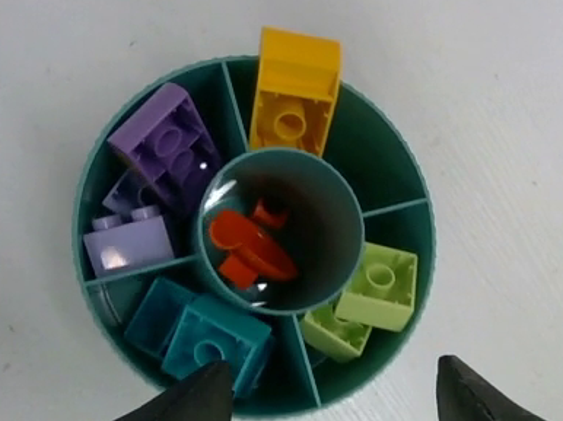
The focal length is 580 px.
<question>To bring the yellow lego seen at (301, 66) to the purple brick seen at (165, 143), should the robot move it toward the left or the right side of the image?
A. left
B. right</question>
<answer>A</answer>
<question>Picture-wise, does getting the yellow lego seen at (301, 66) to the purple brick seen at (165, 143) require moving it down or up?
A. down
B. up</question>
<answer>A</answer>
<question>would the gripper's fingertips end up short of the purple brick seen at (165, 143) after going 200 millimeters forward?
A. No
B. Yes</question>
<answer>A</answer>
